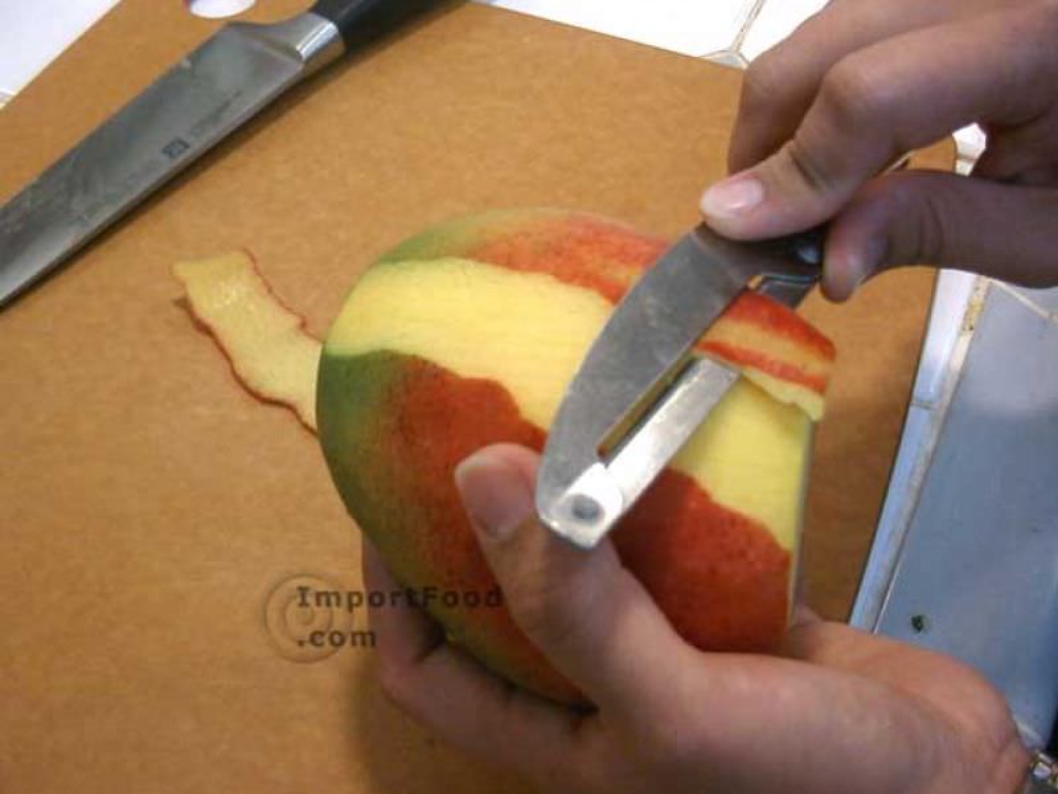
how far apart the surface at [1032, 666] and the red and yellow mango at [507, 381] 6.8 inches
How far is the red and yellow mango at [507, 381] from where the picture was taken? 12.9 inches
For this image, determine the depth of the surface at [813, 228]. 14.7 inches
